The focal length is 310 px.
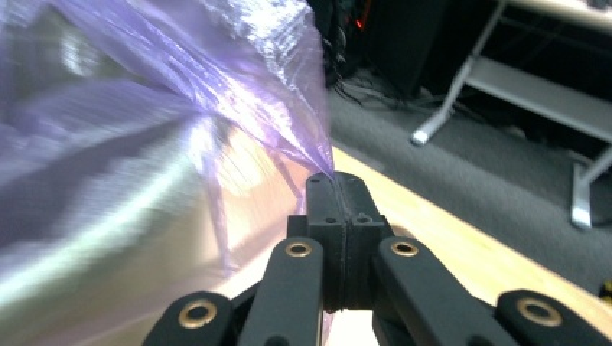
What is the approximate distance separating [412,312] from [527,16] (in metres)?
1.871

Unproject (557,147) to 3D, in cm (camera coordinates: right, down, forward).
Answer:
(139.9, -14.0, 172.4)

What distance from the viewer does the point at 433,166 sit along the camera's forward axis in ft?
4.887

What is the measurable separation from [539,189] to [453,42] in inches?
33.09

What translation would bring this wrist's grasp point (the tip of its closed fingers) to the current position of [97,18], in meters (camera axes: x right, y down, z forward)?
(-0.130, -0.097, 0.069)

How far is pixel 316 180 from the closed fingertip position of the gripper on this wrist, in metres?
0.009

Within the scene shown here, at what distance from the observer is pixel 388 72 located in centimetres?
177.3

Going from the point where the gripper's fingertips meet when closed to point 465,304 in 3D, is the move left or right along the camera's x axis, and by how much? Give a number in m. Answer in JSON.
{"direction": "right", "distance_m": 0.019}

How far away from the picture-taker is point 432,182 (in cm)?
140.7

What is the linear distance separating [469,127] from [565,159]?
518 mm

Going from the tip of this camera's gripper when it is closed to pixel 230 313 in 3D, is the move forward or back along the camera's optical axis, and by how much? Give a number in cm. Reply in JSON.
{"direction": "back", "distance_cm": 5.6}

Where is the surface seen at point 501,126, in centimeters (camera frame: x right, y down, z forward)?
(114.3, -27.3, 181.8)

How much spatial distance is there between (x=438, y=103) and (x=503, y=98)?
352 millimetres

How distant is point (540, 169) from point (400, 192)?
1.634m

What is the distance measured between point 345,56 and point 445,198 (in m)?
1.033

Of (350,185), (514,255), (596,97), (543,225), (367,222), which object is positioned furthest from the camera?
(596,97)

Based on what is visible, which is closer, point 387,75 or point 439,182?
point 439,182

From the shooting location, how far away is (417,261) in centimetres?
6.7

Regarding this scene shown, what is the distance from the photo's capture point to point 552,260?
3.874 feet

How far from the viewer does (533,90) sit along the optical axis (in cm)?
151.4

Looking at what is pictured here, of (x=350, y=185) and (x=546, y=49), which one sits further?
(x=546, y=49)

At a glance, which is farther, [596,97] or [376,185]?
[596,97]

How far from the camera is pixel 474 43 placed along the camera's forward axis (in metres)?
1.570

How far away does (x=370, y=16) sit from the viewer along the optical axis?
1.829m

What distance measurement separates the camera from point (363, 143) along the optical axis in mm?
1539

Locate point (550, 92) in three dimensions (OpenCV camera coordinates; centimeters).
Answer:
(117.3, -38.3, 148.8)

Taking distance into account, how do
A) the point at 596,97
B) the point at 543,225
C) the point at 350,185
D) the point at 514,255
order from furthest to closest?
the point at 596,97
the point at 543,225
the point at 514,255
the point at 350,185
